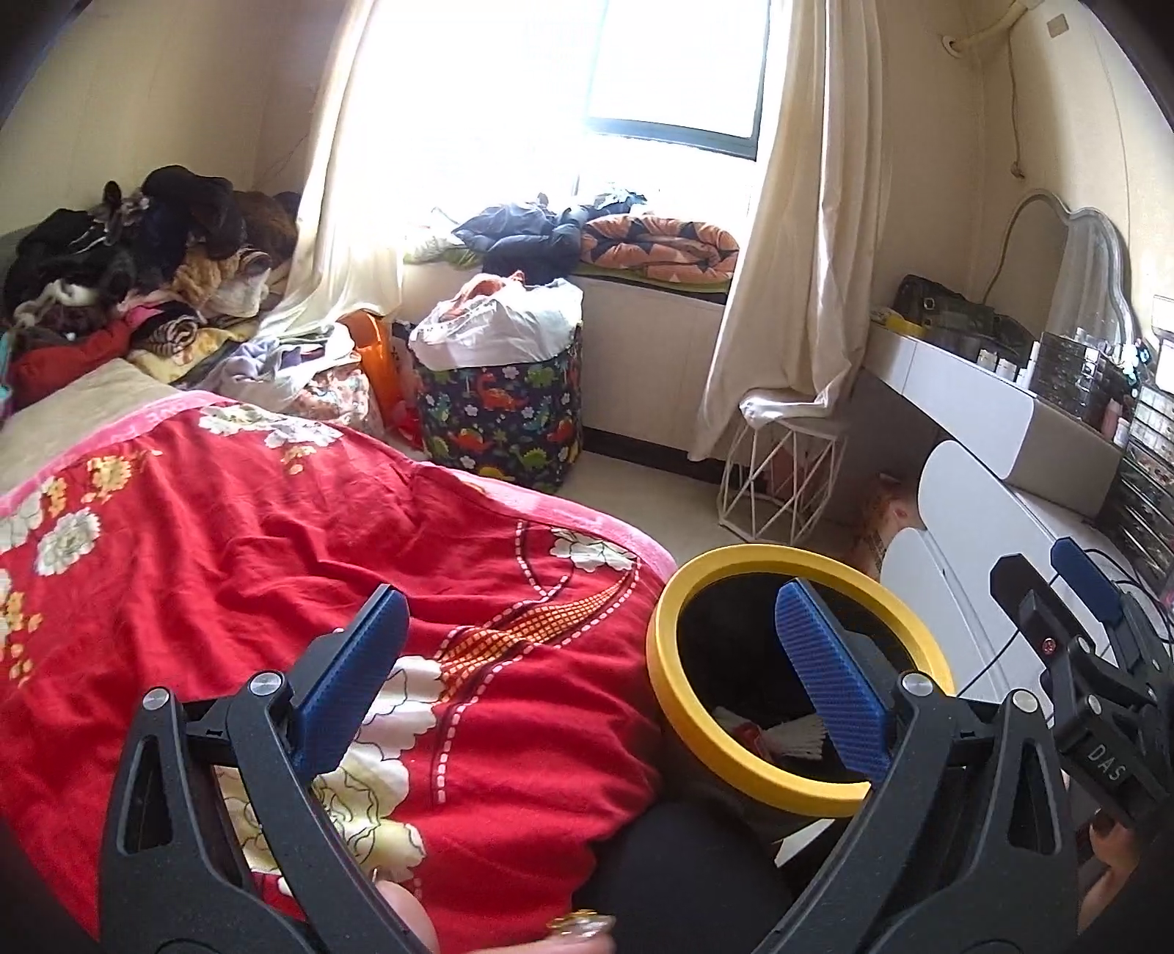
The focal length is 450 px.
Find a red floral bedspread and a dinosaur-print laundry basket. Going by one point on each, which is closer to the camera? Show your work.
Red floral bedspread: at (515, 789), depth ≈ 19.4 cm
Dinosaur-print laundry basket: at (511, 422), depth ≈ 124.8 cm
Compare the depths: 19.4 < 124.8
Answer: red floral bedspread
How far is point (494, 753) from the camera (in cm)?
21.4
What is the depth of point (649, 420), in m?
1.61
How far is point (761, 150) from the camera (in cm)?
106.1
